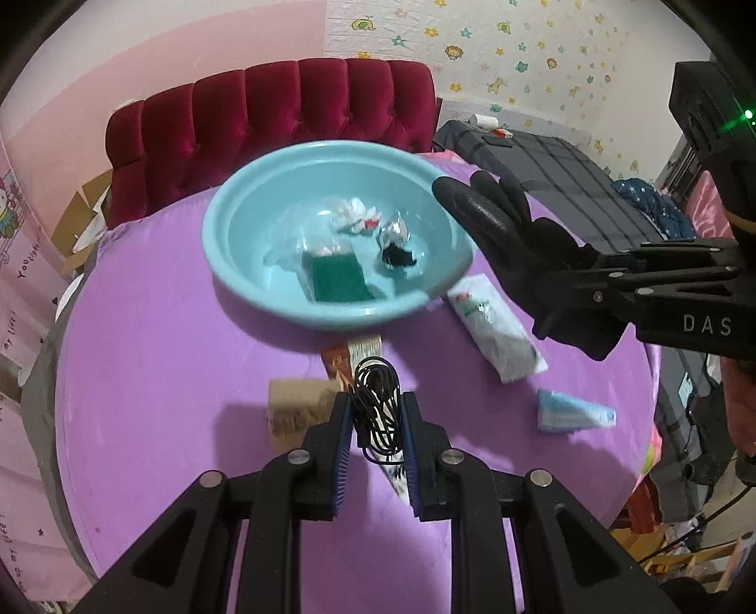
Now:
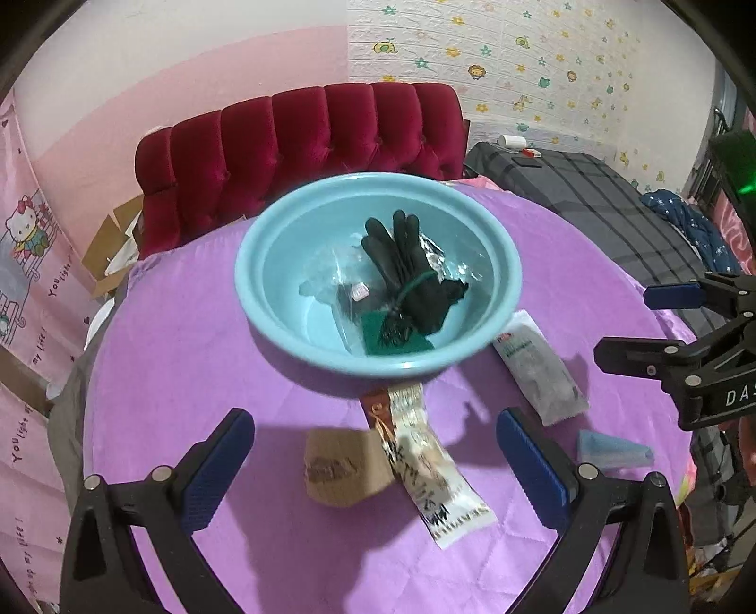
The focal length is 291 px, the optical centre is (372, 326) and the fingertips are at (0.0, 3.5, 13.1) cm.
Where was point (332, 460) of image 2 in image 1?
[294, 410]
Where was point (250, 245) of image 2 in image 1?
[218, 206]
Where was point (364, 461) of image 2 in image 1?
[324, 411]
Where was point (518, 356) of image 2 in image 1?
[476, 315]
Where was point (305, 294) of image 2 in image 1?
[270, 263]
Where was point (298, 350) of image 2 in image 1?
[259, 298]
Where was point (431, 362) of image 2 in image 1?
[386, 308]
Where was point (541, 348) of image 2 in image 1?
[500, 309]
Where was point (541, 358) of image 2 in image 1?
[499, 317]
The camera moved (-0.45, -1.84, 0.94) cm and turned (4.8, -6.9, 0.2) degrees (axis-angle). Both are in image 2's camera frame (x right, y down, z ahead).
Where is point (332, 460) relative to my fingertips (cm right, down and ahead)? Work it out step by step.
Match in image 1: (294, 410)
Lens distortion: too large to triangulate
Depth by eye ≈ 19.9 cm
Right of the camera ≈ -2.9 cm
Down from the camera ≈ 9.9 cm
From the fingertips = (right, down, depth) - fingertips = (-2.9, 9.9, 19.9) - (0.0, 3.5, 13.1) = (-2.9, 6.4, 6.8) cm
Would the fingertips close on that exact spot? no
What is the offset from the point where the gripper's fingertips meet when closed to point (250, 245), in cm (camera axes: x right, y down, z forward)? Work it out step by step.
Match in image 1: (218, 206)
Lens distortion: too large to triangulate
Depth by eye ≈ 25.8 cm
Right of the camera ≈ -11.8 cm
Down from the camera ≈ -7.9 cm
From the fingertips = (right, down, depth) - fingertips = (-11.8, -7.9, 25.8) - (0.0, 3.5, 13.1) = (-11.8, -11.4, 12.7) cm
Would the fingertips close on that exact spot? no
